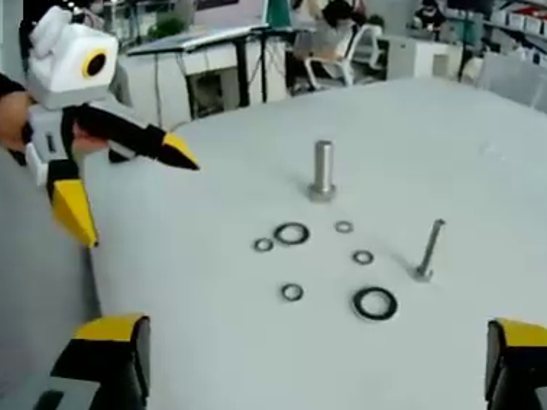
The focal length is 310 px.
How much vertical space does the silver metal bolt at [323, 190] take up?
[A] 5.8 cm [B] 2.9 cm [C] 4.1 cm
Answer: A
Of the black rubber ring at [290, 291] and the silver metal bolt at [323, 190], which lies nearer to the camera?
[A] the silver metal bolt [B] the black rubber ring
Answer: B
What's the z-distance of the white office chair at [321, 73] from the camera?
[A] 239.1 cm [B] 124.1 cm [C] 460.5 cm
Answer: A
